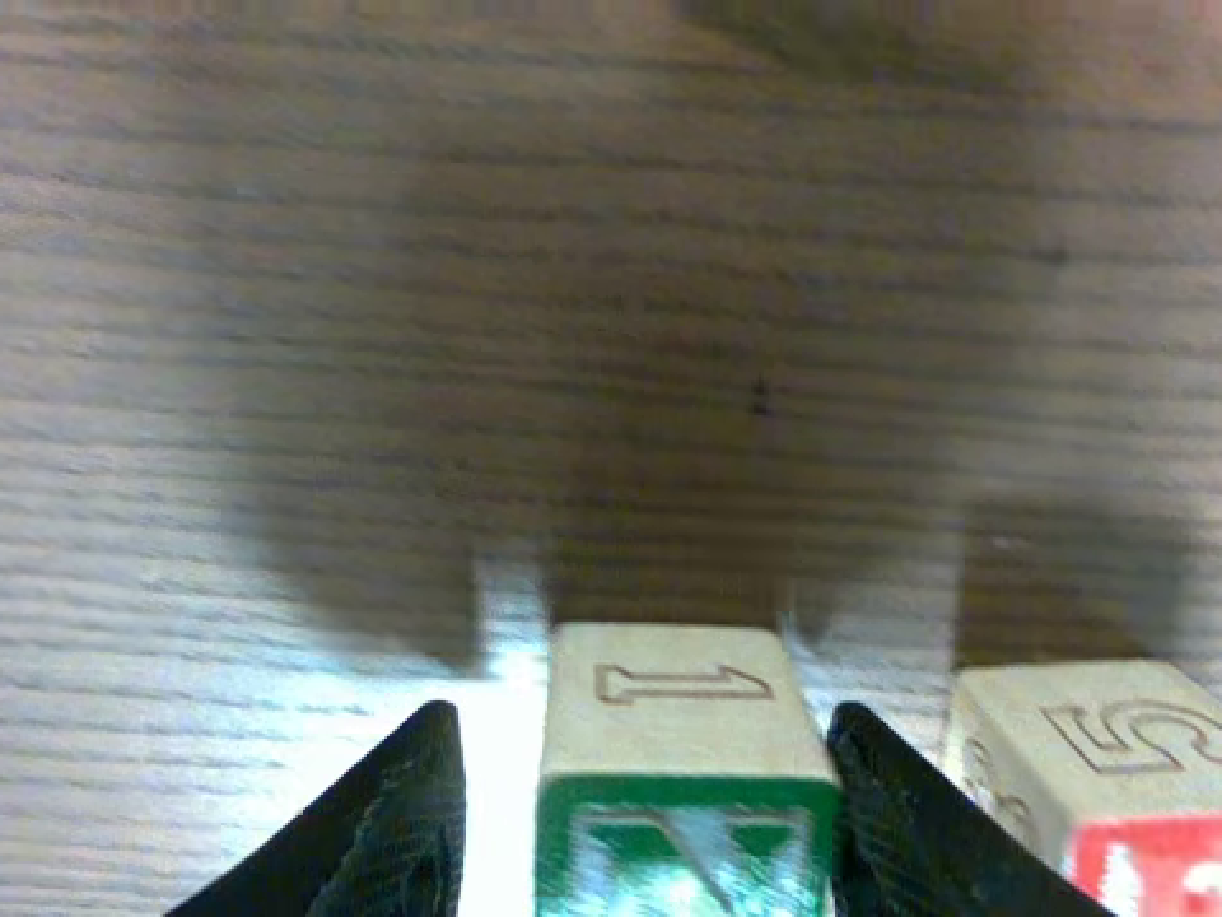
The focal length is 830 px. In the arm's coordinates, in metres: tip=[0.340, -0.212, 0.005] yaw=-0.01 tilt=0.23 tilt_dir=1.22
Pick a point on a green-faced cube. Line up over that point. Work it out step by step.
Green-faced cube: at (675, 762)
Where the gripper would land: (626, 751)
Offset right in the image ~ 0.004 m
Offset up in the image ~ 0.010 m
Image right, in the arm's axes = (cos(yaw), sin(yaw)) = (cos(-0.01), sin(-0.01)) = (1.000, -0.010)
Image up, in the arm's axes = (-sin(yaw), cos(yaw)) = (0.010, 1.000)
Move = offset right * image right + offset up * image up = 0.004 * (1.000, -0.010) + 0.010 * (0.010, 1.000) = (0.004, 0.010) m
Goal = tip + move = (0.340, -0.212) + (0.004, 0.010) = (0.344, -0.202) m
Distance to move = sqrt(0.004**2 + 0.010**2) = 0.011 m
Lined up already (within 0.02 m)? 0.011 < 0.02, so yes
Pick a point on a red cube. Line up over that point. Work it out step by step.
Red cube: at (1139, 780)
Where the gripper would land: (626, 751)
Offset right in the image ~ 0.054 m
Offset up in the image ~ 0.002 m
Image right, in the arm's axes = (cos(yaw), sin(yaw)) = (cos(-0.01), sin(-0.01)) = (1.000, -0.010)
Image up, in the arm's axes = (-sin(yaw), cos(yaw)) = (0.010, 1.000)
Move = offset right * image right + offset up * image up = 0.054 * (1.000, -0.010) + 0.002 * (0.010, 1.000) = (0.054, 0.001) m
Goal = tip + move = (0.340, -0.212) + (0.054, 0.001) = (0.394, -0.211) m
Distance to move = sqrt(0.054**2 + 0.001**2) = 0.054 m
Lined up already (within 0.02 m)? 0.054 >= 0.02, so no
